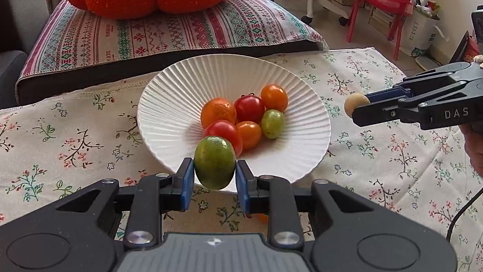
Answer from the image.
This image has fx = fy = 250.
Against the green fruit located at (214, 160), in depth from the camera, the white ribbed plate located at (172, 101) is farther.
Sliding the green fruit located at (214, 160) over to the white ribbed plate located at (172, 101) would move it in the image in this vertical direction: up.
